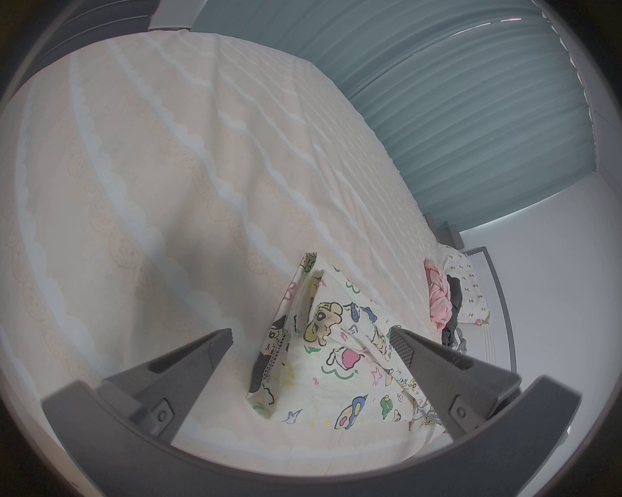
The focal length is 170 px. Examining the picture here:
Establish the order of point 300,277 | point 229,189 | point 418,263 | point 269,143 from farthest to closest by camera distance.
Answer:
point 418,263
point 269,143
point 300,277
point 229,189

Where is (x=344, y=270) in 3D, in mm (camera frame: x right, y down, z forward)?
(46, 30, 222)

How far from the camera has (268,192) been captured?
17.0 centimetres

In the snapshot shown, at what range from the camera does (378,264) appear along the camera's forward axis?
30.3cm

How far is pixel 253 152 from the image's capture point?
0.562ft

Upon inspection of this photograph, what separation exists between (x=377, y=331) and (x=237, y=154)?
0.247 meters

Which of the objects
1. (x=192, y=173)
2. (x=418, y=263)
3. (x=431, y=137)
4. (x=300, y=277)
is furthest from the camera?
(x=431, y=137)

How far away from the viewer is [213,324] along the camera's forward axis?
9.9 centimetres

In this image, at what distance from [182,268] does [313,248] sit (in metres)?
0.134

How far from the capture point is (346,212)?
27.4 cm

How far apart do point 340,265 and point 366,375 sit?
5.32 inches

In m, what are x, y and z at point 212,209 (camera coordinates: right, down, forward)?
(-0.079, -0.032, 0.122)

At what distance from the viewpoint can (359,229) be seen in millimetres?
288

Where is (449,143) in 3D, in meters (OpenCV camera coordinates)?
(1.080, -0.822, 0.934)

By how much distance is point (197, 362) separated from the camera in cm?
5.5

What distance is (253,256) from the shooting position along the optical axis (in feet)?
0.461

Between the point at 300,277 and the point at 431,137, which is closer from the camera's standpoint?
the point at 300,277

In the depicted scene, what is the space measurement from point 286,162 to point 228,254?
149 millimetres

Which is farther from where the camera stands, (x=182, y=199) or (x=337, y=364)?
(x=337, y=364)

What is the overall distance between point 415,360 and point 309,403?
8.5 cm

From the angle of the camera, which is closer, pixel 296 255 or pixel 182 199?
pixel 182 199

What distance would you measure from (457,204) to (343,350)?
195.9 cm

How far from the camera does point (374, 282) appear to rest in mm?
270
